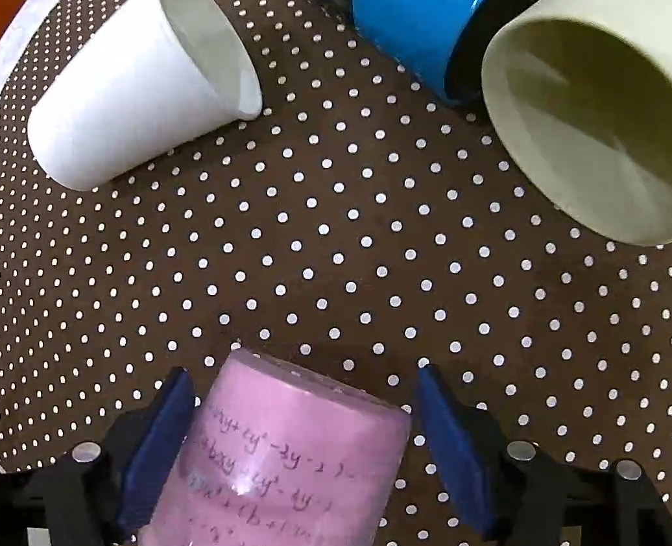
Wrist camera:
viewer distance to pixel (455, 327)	13.3cm.
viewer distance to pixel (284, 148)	15.5cm.
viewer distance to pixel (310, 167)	15.1cm.
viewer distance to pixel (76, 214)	17.3cm.
